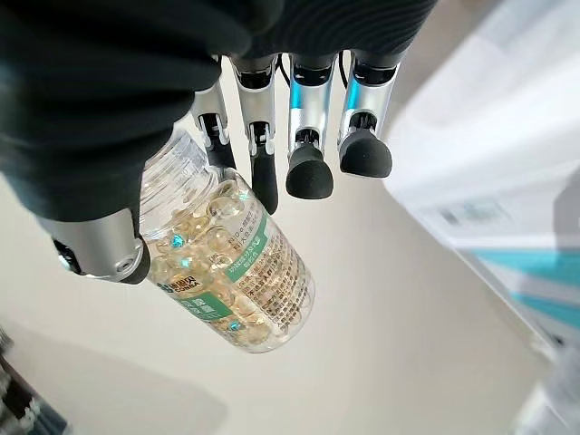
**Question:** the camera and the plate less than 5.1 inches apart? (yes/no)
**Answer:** This image doesn't seem to have a plate in it.

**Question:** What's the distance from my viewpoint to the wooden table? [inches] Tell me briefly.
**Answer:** I can't find the wooden table in this picture.

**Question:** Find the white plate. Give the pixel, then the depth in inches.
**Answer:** I can't find the white plate in this picture.

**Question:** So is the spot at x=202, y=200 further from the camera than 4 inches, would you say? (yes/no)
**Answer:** No.

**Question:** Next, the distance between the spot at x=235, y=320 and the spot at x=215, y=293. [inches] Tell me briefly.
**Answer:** The distance is about 0.5 inches.

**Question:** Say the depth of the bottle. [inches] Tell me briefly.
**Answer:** 3.3 inches, roughly.

